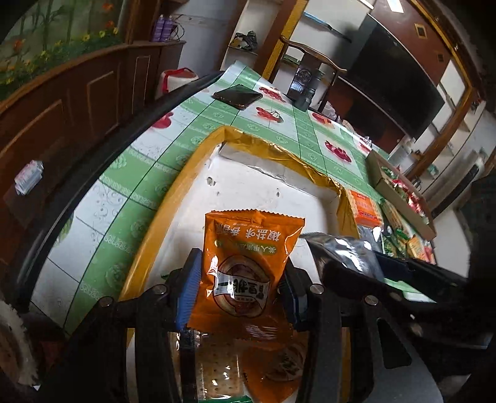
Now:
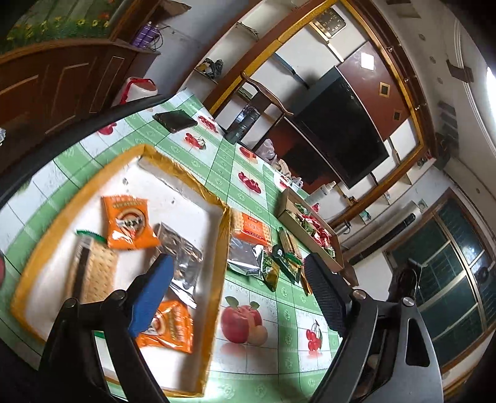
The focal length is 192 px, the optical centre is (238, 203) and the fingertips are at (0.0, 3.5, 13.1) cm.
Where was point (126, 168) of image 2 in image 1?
[209, 163]
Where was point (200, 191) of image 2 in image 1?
[307, 173]
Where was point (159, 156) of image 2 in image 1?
[248, 138]
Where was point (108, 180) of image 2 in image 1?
[190, 186]
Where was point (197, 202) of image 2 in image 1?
[304, 188]
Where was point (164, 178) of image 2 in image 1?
[259, 165]
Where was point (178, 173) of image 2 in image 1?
[276, 155]
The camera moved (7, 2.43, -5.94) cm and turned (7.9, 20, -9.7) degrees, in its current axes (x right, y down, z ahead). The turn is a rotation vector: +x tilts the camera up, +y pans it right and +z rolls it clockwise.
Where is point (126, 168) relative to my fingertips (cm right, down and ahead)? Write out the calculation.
Same point in image 1: (209, 163)
Lens distortion: too large to triangulate
Estimated depth ≈ 24.7 cm
Right of the camera ≈ -16.6 cm
Down from the camera ≈ -5.2 cm
From the fingertips = (right, down, depth) − fingertips = (-16.6, -5.2, 24.7) − (0.0, 3.5, 13.1) = (-16.6, -8.7, 11.6) cm
If I closed now, would that point be between the fingertips? no
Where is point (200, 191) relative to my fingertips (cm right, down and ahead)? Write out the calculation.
Same point in image 1: (307, 173)
Lens distortion: too large to triangulate
Estimated depth ≈ 31.9 cm
Right of the camera = (x − centre x) × depth / focal length = (200 − 238) × 31.9 / 192 = -6.3 cm
Down from the camera = (y − centre y) × depth / focal length = (191 − 203) × 31.9 / 192 = -2.0 cm
From the fingertips = (right, down, depth) − fingertips = (-6.3, -2.0, 31.9) − (0.0, 3.5, 13.1) = (-6.3, -5.5, 18.8) cm
If I closed now, would that point be between the fingertips? no
